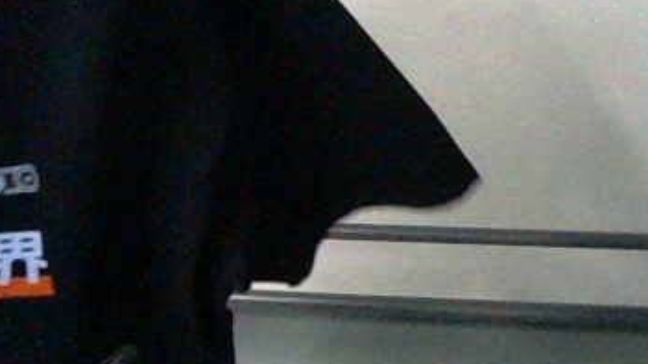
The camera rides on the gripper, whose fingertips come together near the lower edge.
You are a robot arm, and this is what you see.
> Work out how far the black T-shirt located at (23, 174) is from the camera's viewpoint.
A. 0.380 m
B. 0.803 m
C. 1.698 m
A. 0.380 m
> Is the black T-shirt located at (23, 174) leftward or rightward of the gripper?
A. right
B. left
B. left
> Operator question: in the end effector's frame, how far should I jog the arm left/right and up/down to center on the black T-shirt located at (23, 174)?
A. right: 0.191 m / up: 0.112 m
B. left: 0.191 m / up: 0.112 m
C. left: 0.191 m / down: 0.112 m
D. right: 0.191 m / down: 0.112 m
C. left: 0.191 m / down: 0.112 m
